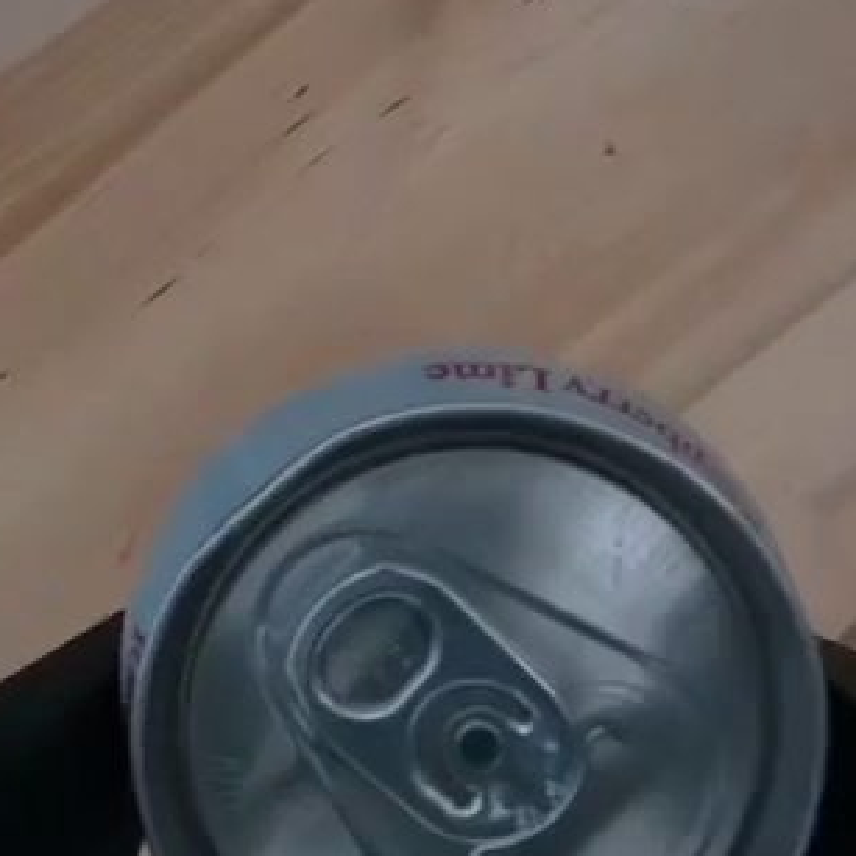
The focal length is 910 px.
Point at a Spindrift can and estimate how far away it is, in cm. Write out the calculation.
Position in the image: (472, 676)
Edges: (126, 673), (818, 673)
Apparent span = 818 - 126 = 692 px
Real span ≈ 6.0 cm
Distance from the camera = focal length × real span / apparent span = 910 × 6.0 / 692 = 7.9 cm
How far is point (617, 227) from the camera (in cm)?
18.0
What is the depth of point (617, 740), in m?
0.080
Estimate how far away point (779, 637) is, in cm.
7.9
